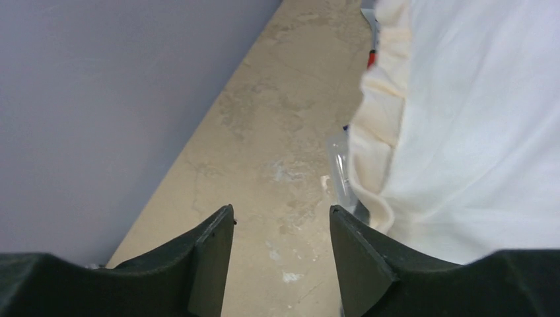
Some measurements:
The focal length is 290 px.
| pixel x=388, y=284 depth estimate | 65mm |
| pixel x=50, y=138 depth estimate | 417mm |
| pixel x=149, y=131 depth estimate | 514mm |
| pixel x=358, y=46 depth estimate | 446mm |
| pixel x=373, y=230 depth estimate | 100mm |
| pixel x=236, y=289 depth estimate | 395mm |
